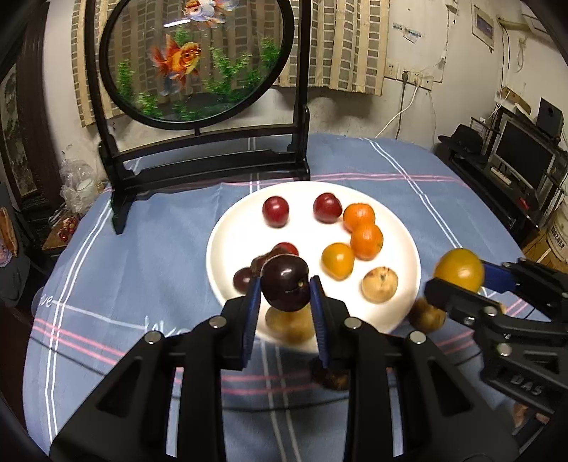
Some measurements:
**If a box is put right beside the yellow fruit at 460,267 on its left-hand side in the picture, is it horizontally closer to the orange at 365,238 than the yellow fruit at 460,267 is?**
Yes.

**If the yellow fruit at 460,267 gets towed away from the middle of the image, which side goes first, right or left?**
Right.

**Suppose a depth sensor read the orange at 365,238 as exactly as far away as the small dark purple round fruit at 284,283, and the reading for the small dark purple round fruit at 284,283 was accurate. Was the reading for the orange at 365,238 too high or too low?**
Too low.

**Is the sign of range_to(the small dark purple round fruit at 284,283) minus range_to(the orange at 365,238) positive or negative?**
Negative.

